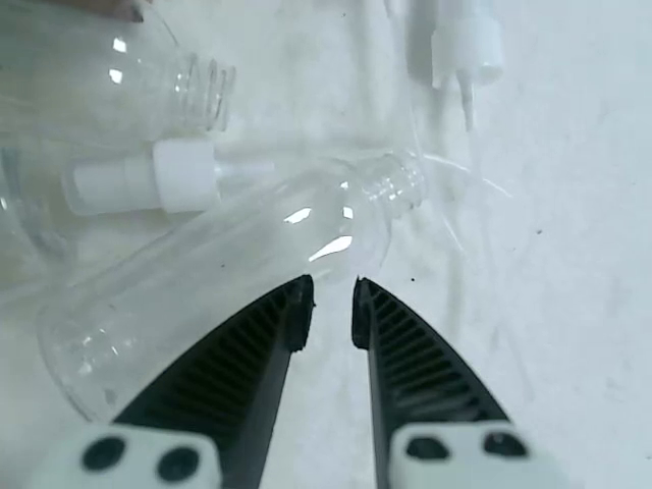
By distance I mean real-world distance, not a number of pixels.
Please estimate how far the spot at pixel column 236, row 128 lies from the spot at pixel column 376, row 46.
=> Somewhere around 6.1 cm.
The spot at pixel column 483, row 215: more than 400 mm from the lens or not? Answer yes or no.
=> no
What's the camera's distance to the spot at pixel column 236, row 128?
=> 16.4 cm, roughly.
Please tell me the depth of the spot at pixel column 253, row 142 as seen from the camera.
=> Maybe 16.5 cm.
